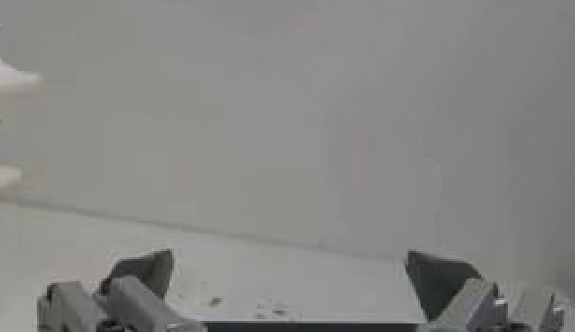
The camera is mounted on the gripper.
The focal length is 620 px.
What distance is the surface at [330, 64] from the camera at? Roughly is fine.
approximately 62 cm

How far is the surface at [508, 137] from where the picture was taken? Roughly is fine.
approximately 62 cm

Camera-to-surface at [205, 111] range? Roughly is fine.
approximately 65 cm

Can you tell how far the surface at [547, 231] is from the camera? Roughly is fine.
approximately 64 cm

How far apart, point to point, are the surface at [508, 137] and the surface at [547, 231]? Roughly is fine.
approximately 11 cm

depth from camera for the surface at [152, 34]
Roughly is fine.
approximately 63 cm

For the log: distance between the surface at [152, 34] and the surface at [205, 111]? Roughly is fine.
approximately 10 cm

